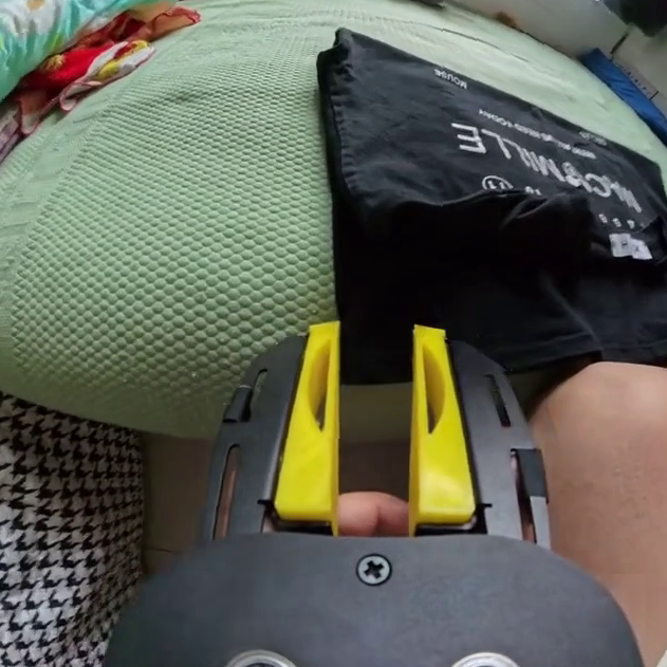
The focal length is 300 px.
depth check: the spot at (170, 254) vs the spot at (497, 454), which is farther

The spot at (170, 254)

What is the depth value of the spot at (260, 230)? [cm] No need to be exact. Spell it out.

Nineteen centimetres

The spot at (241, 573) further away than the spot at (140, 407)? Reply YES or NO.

NO

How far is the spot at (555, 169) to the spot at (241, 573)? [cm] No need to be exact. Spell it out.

Forty-three centimetres

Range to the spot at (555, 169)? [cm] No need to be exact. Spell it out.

Twenty-six centimetres

